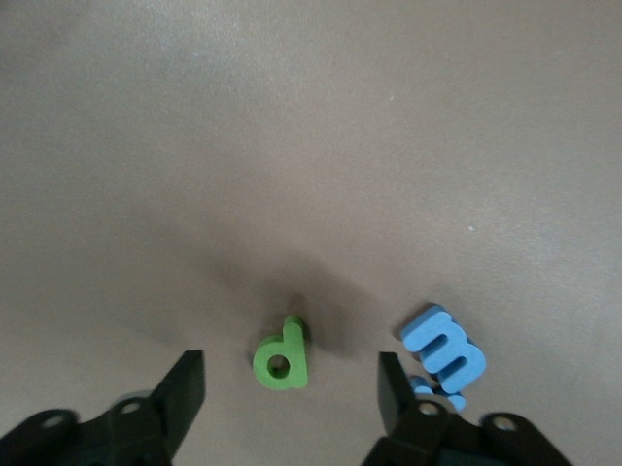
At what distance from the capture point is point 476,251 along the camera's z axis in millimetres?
165

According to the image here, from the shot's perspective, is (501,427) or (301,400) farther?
(301,400)

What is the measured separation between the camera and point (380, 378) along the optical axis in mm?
151

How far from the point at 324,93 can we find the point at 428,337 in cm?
11.3

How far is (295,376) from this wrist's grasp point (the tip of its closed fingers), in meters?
0.005

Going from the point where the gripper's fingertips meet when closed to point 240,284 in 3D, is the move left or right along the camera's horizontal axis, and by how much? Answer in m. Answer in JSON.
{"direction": "left", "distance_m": 0.023}

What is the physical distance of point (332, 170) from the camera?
16.0cm

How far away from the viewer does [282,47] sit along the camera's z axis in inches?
5.97

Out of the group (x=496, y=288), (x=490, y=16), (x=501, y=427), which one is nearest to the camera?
(x=501, y=427)

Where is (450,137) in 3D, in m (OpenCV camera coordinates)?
(0.057, -0.042, 0.156)

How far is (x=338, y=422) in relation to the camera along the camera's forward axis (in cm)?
18.2

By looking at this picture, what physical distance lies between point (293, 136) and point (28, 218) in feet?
0.41

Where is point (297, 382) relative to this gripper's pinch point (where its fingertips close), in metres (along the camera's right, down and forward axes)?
(0.003, 0.004, 0.005)

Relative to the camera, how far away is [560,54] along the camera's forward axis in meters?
0.15

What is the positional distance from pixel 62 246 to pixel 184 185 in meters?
0.06

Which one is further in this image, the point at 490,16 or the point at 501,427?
the point at 490,16

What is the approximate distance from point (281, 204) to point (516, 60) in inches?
4.40

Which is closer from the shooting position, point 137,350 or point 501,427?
point 501,427

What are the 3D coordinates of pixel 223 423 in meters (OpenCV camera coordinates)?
(-0.045, 0.092, 0.184)

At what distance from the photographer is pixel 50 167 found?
0.537ft

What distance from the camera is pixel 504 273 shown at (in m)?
0.17

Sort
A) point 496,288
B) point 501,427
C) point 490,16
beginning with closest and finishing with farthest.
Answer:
point 501,427 → point 490,16 → point 496,288

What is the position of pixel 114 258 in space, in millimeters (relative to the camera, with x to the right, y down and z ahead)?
(-91, 10, 170)

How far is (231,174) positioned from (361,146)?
0.185ft

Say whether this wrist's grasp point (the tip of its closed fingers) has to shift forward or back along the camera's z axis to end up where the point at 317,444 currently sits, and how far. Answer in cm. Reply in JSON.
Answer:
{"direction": "forward", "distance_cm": 2.0}

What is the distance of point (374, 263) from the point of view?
16.7cm

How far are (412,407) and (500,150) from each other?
0.11 metres
